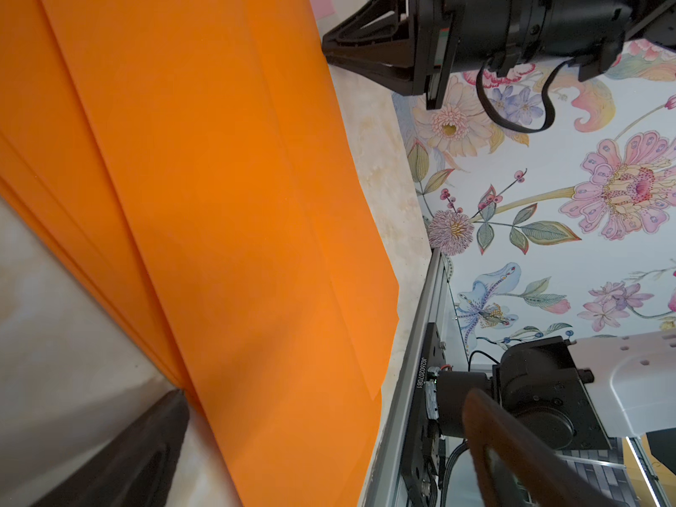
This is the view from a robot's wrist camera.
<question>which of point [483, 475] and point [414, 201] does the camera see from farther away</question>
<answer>point [414, 201]</answer>
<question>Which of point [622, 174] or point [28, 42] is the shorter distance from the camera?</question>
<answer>point [28, 42]</answer>
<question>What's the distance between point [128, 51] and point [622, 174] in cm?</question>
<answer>61.2</answer>
